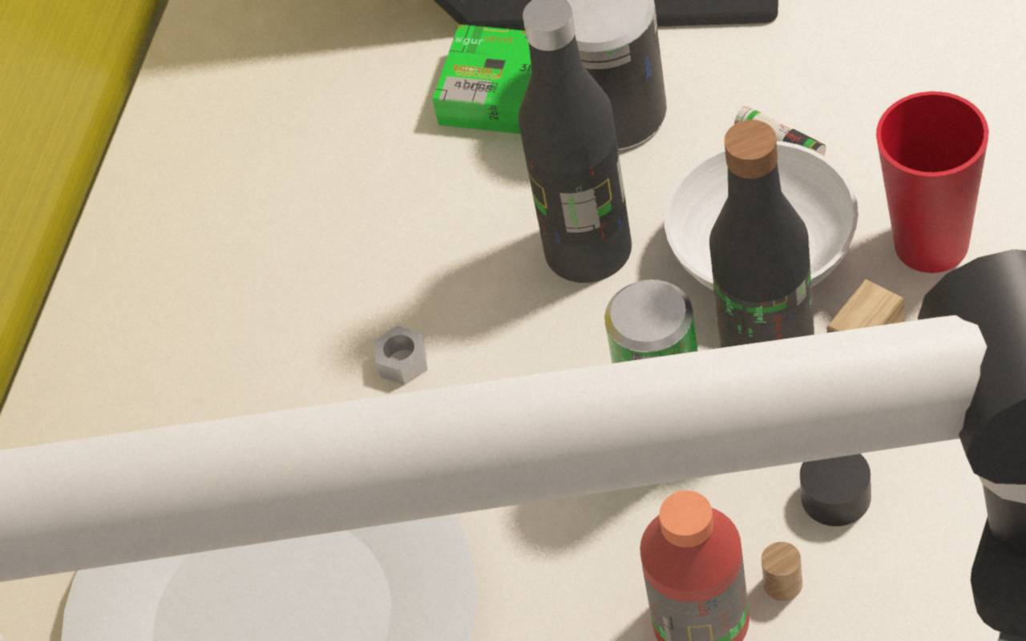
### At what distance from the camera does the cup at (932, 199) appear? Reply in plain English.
Around 1.58 meters.

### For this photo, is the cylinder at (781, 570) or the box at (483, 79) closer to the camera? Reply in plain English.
The cylinder is nearer the lens.

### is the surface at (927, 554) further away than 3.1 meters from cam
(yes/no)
no

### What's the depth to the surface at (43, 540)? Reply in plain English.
Approximately 1.05 meters.

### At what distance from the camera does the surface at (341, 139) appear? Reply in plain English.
Estimated at 1.79 meters.

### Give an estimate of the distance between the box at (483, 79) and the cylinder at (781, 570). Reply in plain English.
Around 0.45 meters.

